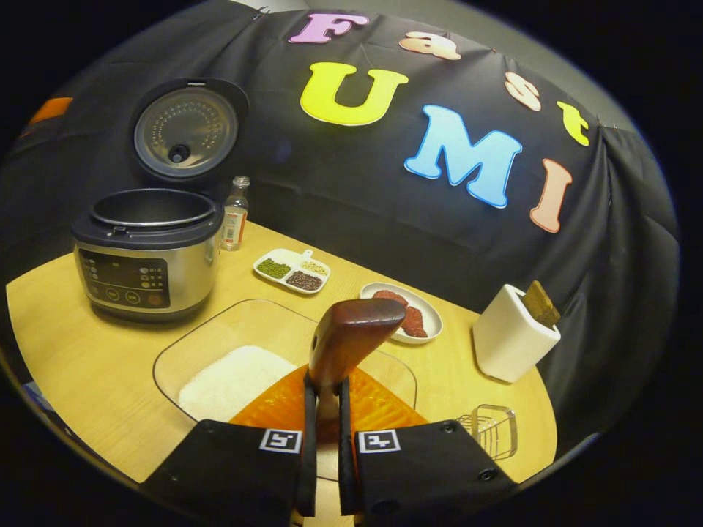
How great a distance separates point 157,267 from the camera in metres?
0.200

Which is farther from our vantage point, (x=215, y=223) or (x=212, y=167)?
(x=212, y=167)

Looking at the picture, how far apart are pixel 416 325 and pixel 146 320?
506 millimetres

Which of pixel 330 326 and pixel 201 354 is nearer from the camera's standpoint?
pixel 330 326

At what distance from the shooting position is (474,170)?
0.675 metres

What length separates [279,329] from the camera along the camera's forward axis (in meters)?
0.363

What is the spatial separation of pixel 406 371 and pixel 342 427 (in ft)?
1.102

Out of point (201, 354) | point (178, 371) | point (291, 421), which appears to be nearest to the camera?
point (291, 421)

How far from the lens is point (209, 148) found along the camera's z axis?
31.6 cm

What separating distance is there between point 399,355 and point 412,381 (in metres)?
0.069

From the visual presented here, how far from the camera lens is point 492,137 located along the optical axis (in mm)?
613

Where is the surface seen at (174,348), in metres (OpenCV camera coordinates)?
(-0.235, 0.130, 0.231)

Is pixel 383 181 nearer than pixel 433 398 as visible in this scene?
No

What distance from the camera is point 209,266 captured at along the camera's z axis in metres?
0.290

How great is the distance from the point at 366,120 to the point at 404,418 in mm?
813

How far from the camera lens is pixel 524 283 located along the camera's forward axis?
810 mm

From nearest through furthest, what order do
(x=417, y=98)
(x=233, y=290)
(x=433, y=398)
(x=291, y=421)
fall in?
(x=291, y=421) → (x=433, y=398) → (x=233, y=290) → (x=417, y=98)

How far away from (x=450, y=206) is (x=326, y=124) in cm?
51.7

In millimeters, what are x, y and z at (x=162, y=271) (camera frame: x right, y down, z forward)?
(-215, 9, 207)

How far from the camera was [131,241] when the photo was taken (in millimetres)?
167

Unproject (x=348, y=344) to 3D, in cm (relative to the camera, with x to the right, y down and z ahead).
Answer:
(-0.1, 3.4, 8.4)

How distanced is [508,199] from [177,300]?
0.978 m

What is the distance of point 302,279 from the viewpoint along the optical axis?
0.519m
